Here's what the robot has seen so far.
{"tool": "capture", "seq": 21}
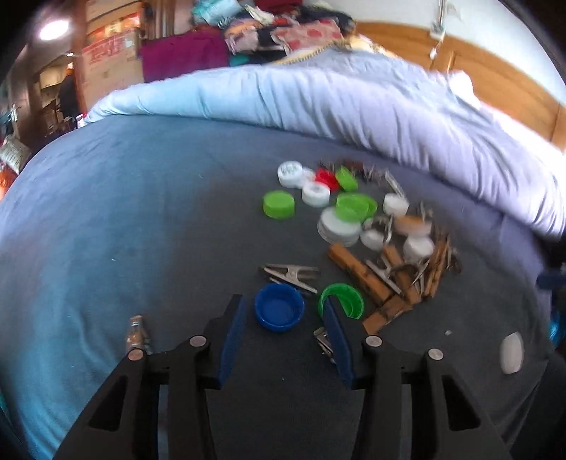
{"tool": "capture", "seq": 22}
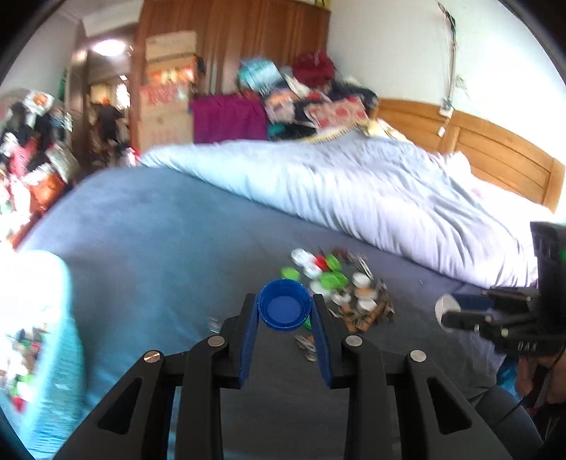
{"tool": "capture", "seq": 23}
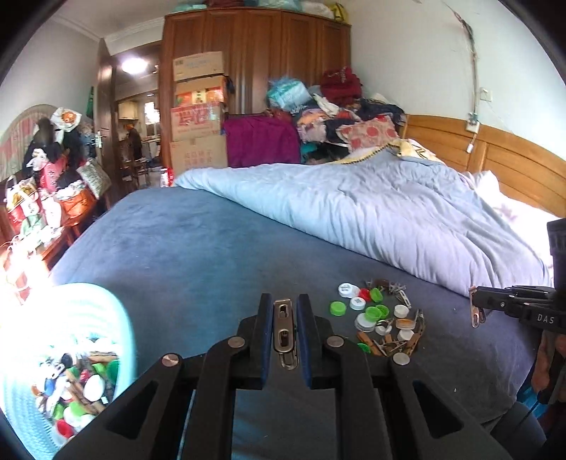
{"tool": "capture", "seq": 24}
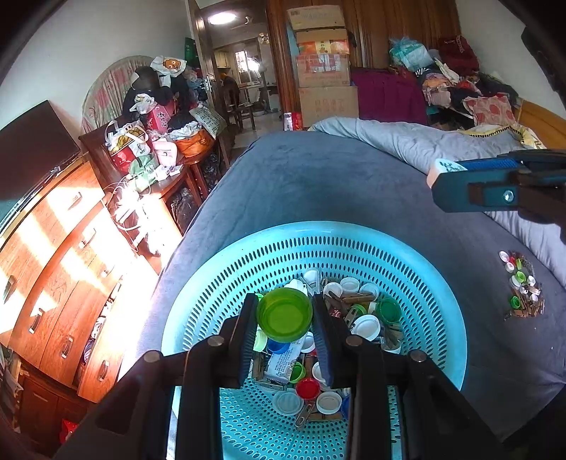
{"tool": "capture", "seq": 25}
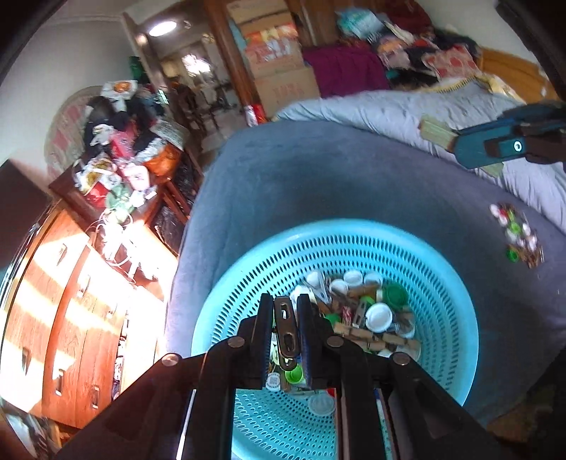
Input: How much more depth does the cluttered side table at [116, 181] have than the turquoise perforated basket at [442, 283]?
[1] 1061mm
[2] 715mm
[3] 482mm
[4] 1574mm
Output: 2
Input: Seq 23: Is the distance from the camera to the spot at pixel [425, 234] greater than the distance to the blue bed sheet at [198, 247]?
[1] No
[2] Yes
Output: 1
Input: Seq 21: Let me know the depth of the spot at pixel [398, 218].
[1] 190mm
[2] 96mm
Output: 1
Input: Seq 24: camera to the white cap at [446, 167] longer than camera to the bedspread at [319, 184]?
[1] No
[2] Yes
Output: 1
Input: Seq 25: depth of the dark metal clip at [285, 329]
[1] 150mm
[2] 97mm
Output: 2
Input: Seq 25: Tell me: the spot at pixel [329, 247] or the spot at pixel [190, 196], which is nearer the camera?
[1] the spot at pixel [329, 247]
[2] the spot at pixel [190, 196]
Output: 1
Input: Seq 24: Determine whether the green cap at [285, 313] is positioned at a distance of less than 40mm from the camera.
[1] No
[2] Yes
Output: 1
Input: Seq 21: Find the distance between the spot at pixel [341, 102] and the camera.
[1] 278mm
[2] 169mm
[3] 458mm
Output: 1
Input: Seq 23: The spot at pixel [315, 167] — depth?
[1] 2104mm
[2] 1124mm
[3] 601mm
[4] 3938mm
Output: 2
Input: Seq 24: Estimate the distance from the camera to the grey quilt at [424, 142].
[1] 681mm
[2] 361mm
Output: 1
